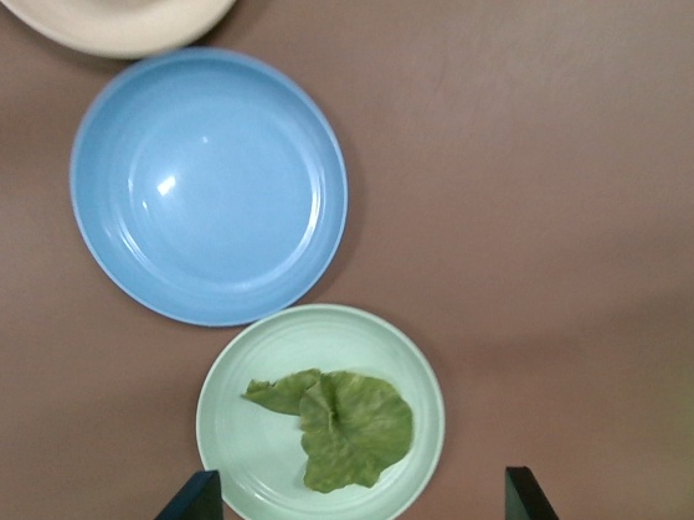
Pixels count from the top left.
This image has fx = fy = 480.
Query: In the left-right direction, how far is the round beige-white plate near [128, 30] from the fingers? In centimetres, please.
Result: Maybe 17.1 centimeters left.
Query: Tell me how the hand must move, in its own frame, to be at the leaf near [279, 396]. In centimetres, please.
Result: The gripper should go 7.7 centimeters left, 3.7 centimeters down and 20.0 centimeters forward.
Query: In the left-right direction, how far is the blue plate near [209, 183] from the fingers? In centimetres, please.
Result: Maybe 12.6 centimeters left.
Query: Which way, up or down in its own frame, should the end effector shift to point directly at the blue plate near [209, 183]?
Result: Go up.
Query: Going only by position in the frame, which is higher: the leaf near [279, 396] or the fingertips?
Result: In the frame, the leaf near [279, 396] appears higher than the fingertips.
